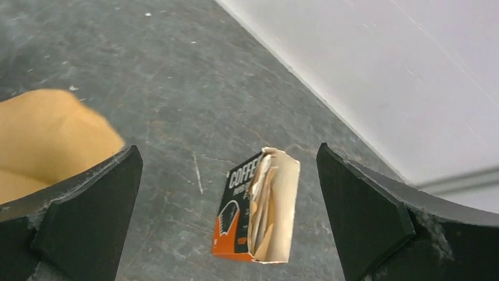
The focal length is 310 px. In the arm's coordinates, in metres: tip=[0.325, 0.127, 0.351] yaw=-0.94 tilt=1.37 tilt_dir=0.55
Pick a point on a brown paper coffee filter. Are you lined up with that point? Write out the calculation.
Brown paper coffee filter: at (34, 138)
Going straight down, the gripper lands at: (132, 232)
Gap right in the picture ≈ -0.110 m
Gap up in the picture ≈ 0.047 m
Picture right, in the arm's axes = (cos(yaw), sin(yaw)) = (cos(-0.94), sin(-0.94)) = (0.590, -0.808)
Picture up, in the arm's axes = (-sin(yaw), cos(yaw)) = (0.808, 0.590)
Move = gap right · picture right + gap up · picture up = -0.110 · (0.590, -0.808) + 0.047 · (0.808, 0.590) = (-0.027, 0.117) m
Target = tip + move = (0.325, 0.127) + (-0.027, 0.117) = (0.298, 0.244) m
Distance to move = √((-0.027)² + 0.117²) = 0.120 m
Lined up (within 0.02 m)? 0.120 ≥ 0.02, so no
